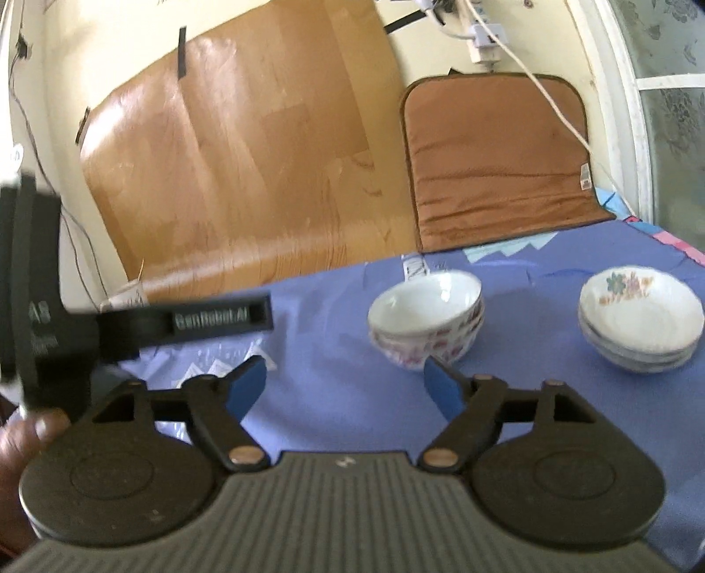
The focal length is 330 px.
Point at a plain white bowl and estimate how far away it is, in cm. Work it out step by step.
Pixel: (432, 303)
Edges: (368, 314), (480, 295)
Apparent span = sqrt((480 - 368)^2 + (314 - 295)^2) = 114 px
Real span ≈ 8.9 cm
Distance = focal length * real span / apparent span = 330 * 8.9 / 114 = 25.8 cm
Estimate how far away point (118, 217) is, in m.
0.67
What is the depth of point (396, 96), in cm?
50.7
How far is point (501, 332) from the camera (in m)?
0.26
